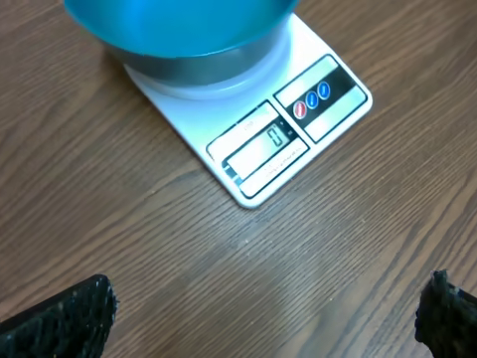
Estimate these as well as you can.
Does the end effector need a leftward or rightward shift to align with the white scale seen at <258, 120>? Left, judging by the image.
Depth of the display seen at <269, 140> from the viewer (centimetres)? Roughly 26.5cm.
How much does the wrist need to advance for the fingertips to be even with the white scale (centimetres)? Approx. 19.0cm.
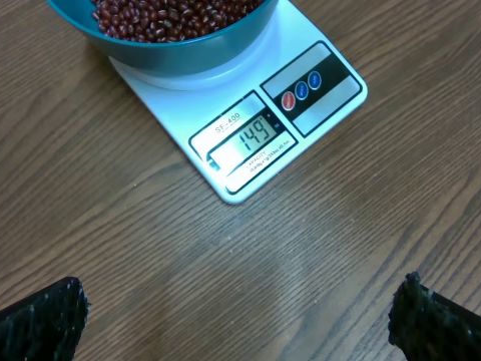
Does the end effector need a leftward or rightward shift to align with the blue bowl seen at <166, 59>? Left, judging by the image.
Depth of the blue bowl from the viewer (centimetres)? Roughly 19.6cm.
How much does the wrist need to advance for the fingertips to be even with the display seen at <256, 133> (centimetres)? Approx. 17.5cm.
